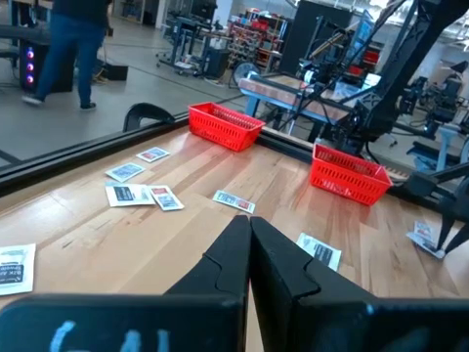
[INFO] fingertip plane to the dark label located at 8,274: 0.120 meters
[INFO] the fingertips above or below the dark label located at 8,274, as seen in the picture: Above
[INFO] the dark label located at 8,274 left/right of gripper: Left
